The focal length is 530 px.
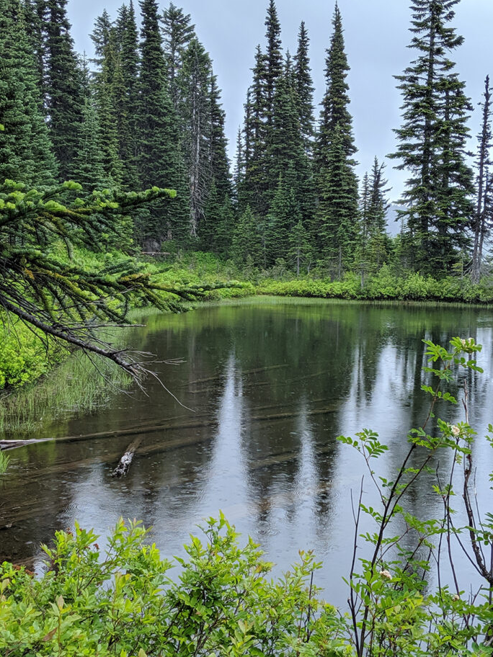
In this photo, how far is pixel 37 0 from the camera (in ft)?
127

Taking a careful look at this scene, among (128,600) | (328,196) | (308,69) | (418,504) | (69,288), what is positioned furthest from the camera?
(308,69)

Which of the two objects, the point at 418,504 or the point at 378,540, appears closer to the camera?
the point at 378,540

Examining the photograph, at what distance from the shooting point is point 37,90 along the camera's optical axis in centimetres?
2600

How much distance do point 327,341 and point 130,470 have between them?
45.8 ft

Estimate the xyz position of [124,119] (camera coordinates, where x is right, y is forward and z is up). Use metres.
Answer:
(-10.40, 45.17, 17.75)

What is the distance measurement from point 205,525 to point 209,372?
27.3 ft

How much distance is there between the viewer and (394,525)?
659cm

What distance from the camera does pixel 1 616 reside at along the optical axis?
175 centimetres

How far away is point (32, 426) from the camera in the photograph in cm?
942

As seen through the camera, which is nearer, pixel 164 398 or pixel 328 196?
pixel 164 398

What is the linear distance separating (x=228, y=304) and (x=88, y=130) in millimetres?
14052

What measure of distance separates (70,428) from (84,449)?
114 cm

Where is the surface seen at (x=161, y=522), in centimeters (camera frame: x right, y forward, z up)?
(-102, 638, -235)

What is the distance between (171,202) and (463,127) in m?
23.1

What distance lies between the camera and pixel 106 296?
3.68 metres

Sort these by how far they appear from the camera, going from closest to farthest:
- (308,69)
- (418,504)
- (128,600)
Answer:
(128,600) < (418,504) < (308,69)

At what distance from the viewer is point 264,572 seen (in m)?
2.97

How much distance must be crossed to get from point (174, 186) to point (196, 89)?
32.1 ft

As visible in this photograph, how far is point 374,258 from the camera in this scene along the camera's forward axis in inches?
1710

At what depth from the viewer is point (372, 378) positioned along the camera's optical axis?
49.1ft

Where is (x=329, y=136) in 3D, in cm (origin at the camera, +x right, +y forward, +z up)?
(780, 5041, 1818)

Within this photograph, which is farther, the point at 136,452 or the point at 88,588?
the point at 136,452
